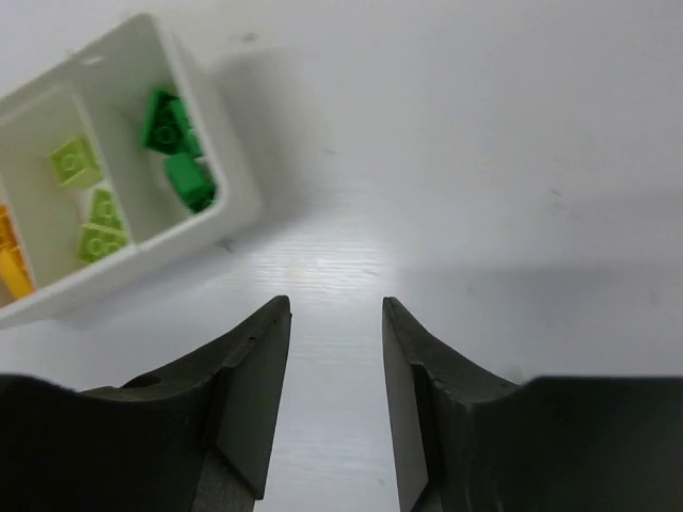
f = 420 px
- which way sideways does the dark green lego block @ (162,136) need to go in the picture to line up with the gripper?
- right
- Which sideways direction, as seen in the image, moves the gripper toward the small green brick @ (75,162)?
- left
- Would a 4.8 inches advance along the gripper axis leave the fingertips short of the level of the small green brick @ (75,162)? Answer yes or no.
- yes
